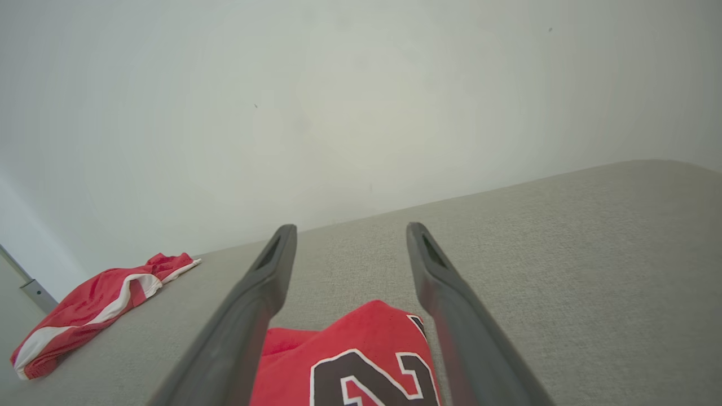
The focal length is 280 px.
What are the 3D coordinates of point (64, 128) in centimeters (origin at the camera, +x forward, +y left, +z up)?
(72.8, 82.1, 26.2)

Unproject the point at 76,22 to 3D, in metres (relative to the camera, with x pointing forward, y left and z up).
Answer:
(0.593, 0.658, 0.466)

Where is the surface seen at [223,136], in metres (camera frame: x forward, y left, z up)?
(0.649, 0.323, 0.205)

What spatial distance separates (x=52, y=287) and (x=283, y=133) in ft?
4.08

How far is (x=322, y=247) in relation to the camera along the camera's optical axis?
42.5 cm

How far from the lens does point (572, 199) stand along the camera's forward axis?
34.0 centimetres

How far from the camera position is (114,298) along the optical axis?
46.0cm

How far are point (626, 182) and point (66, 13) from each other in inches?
44.93

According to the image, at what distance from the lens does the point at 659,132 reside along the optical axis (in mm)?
484

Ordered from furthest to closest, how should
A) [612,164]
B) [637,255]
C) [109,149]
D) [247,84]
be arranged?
[109,149]
[247,84]
[612,164]
[637,255]

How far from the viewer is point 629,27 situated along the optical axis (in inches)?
16.95

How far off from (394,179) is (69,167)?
3.132 feet

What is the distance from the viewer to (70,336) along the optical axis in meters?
0.39

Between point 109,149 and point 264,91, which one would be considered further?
point 109,149

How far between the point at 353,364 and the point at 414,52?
536 mm

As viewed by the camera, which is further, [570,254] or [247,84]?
[247,84]

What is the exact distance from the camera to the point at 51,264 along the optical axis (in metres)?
1.01

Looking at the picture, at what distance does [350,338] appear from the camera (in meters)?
0.19

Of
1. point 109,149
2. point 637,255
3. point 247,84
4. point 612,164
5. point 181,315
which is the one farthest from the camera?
point 109,149

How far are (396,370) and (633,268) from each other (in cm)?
22.1

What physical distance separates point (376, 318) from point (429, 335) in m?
0.06

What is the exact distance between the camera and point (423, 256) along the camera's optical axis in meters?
0.09

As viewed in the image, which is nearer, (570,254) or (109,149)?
(570,254)
